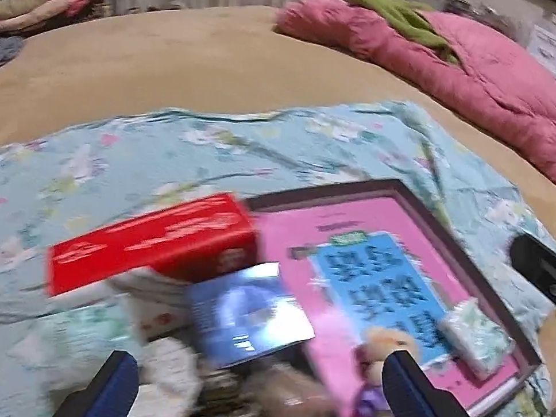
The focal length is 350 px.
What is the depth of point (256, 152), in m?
0.51
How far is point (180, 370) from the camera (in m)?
0.23
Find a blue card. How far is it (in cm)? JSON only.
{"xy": [246, 313], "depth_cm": 25.1}
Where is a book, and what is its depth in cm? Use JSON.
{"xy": [381, 293], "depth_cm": 34.3}
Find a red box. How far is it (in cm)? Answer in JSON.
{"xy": [151, 242], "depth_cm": 26.5}
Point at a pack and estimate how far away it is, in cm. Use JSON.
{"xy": [476, 331], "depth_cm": 29.2}
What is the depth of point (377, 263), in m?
0.37
